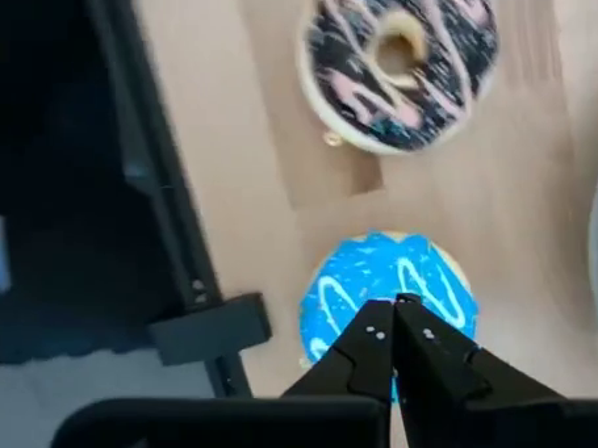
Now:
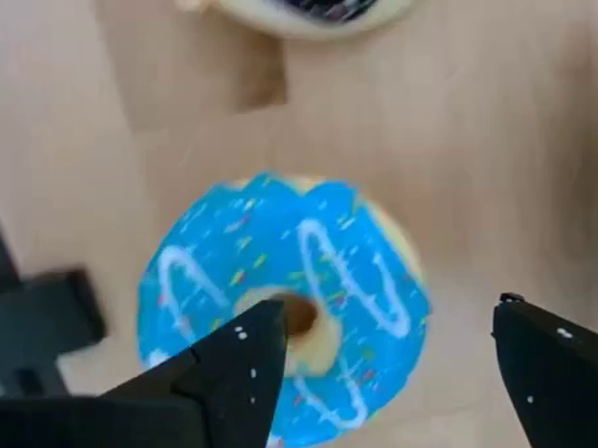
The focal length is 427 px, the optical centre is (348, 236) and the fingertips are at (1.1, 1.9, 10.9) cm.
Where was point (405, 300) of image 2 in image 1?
[461, 304]
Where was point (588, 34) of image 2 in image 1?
[569, 136]
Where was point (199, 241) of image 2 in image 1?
[341, 271]
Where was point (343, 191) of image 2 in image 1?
[421, 239]
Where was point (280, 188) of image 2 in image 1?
[386, 240]
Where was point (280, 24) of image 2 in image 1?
[379, 148]
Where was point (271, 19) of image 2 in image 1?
[374, 146]
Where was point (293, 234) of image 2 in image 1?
[394, 266]
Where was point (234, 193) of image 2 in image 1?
[360, 243]
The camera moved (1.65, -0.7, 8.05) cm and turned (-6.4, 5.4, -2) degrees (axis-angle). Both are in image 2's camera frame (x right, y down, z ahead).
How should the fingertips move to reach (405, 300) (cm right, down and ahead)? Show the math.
In image 1: (461, 304)
Lens distortion: small
Without the rotation = (461, 304) rotated by (6.4, -5.4, 2) degrees = (416, 258)
Disparity in y = 258 - 300 = -42 px
Pixels from centre = 258 - 236 = 22 px
Depth = (focal length * move down - pixels from centre * move ahead) / disparity = (427 * (-0.7) - 22 * 8.05) / (-42) = (-298.9 - 177.1) / (-42) = -476 / (-42) = 11.3 cm
Right of the camera = (x - centre x) * depth / focal length = (405 - 348) * 11.3 / 427 = 1.5 cm
Down from the camera = (y - centre y) * depth / focal length = (300 - 236) * 11.3 / 427 = 1.7 cm
From the fingertips = (right, down, depth) - fingertips = (1.5, 1.7, 11.3) - (1.1, 1.9, 10.9) = (0.4, -0.2, 0.4) cm
Between the fingers? yes
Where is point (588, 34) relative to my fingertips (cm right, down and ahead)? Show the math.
In image 1: (569, 136)
Lens distortion: small
Without the rotation = (569, 136) rotated by (6.4, -5.4, 2) degrees = (530, 97)
Disparity in y = 97 - 34 = 63 px
Pixels from centre = 97 - 236 = -139 px
Depth = (focal length * move down - pixels from centre * move ahead) / disparity = (427 * (-0.7) - (-139) * 8.05) / 63 = (-298.9 - (-1118.95)) / 63 = 820.05 / 63 = 13.0 cm
Right of the camera = (x - centre x) * depth / focal length = (588 - 348) * 13.0 / 427 = 7.3 cm
Down from the camera = (y - centre y) * depth / focal length = (34 - 236) * 13.0 / 427 = -6.1 cm
From the fingertips = (right, down, depth) - fingertips = (7.3, -6.1, 13.0) - (1.1, 1.9, 10.9) = (6.2, -8.0, 2.1) cm
Between the fingers? no
